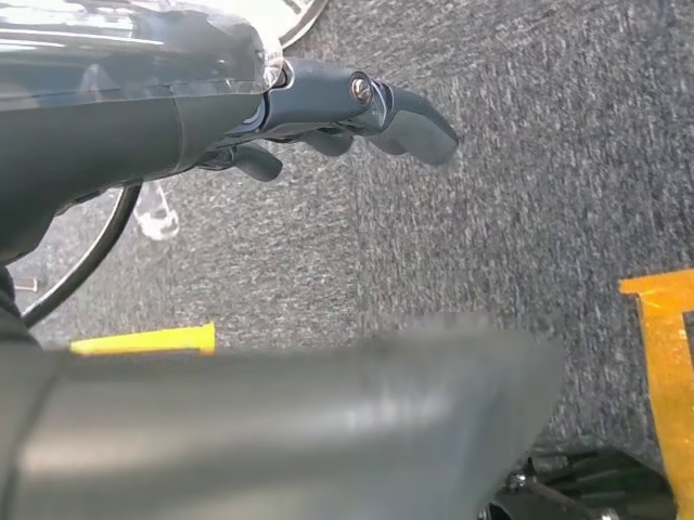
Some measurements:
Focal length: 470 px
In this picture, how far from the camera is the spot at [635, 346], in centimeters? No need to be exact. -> 23 cm.
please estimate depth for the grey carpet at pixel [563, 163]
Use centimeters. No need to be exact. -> 26 cm.
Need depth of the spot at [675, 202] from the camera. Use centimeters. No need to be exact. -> 23 cm.
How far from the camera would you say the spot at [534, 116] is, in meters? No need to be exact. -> 0.27 m.
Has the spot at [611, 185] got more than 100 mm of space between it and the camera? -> Yes.
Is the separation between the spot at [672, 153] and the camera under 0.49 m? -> Yes.
